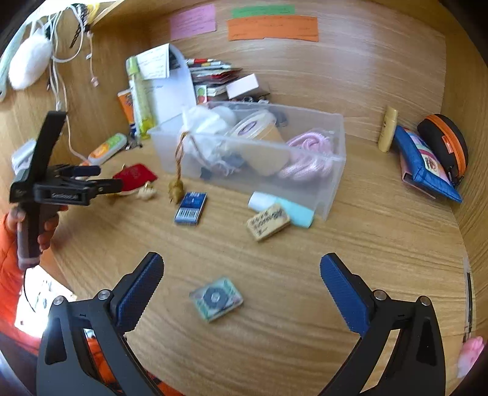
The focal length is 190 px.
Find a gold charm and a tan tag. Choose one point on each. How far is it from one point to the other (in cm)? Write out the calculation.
Gold charm: at (176, 189), depth ≈ 22.6 cm
Tan tag: at (268, 222), depth ≈ 17.8 cm
Gap across the image ≈ 11.3 cm
Depth gap = 22.6 - 17.8 = 4.8 cm
Straight-line distance = √(gap across the image² + depth gap²) = √(11.3² + 4.8²) = 12.3 cm
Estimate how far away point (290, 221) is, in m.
0.190
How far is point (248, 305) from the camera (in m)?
0.134
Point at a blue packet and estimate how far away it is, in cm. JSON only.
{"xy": [191, 208], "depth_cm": 21.1}
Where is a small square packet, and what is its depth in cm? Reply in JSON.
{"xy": [217, 299], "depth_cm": 12.9}
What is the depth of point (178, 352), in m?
0.104
